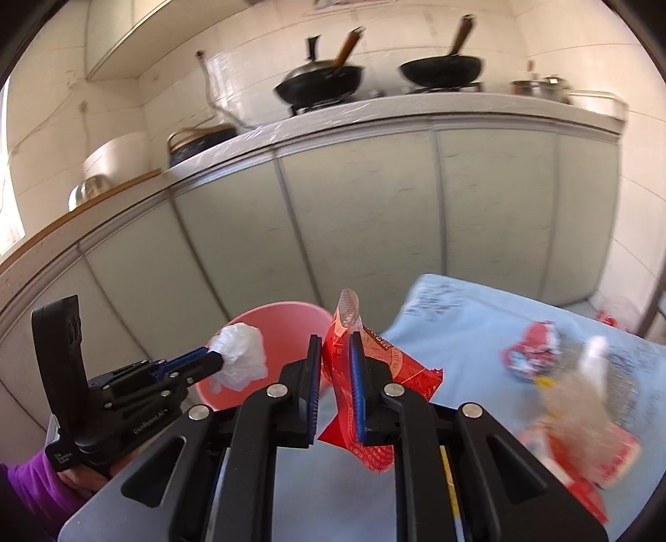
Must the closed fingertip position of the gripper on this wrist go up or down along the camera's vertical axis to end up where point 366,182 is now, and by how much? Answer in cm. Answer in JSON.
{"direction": "up", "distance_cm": 26.7}

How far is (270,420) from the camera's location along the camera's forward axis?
0.062m

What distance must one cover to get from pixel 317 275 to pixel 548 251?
77.3 centimetres

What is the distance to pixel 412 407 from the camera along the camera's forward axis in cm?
6.6

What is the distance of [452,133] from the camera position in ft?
1.653

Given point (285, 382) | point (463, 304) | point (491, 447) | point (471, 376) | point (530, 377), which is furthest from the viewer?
point (463, 304)

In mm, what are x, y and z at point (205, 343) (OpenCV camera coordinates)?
(-436, 232, 769)

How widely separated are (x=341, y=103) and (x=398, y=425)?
886mm

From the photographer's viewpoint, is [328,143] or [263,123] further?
[263,123]

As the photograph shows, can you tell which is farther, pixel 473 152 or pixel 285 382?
pixel 473 152

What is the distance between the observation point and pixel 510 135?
469 mm

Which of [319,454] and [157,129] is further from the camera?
[157,129]

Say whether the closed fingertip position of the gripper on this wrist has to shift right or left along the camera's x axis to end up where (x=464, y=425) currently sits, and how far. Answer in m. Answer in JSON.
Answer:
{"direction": "right", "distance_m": 0.036}

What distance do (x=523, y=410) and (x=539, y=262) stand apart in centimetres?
69.3

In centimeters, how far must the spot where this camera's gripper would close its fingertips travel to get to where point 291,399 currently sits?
5.8

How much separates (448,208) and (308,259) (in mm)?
421

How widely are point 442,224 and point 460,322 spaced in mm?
409

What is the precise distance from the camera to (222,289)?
852mm

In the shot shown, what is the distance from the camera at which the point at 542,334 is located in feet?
0.665

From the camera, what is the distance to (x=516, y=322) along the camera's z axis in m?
0.268

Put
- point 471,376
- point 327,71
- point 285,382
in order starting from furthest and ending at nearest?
1. point 327,71
2. point 471,376
3. point 285,382

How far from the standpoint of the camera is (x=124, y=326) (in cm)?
46.7

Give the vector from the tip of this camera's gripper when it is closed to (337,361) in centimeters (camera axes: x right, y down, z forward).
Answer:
(0.1, 0.3, -1.5)

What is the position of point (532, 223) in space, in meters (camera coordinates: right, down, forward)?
(0.593, -0.153, 0.584)

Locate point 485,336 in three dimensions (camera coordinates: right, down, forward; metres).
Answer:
(0.192, 0.077, 0.276)

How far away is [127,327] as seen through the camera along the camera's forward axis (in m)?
0.477

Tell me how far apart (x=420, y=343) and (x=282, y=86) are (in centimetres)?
85.1
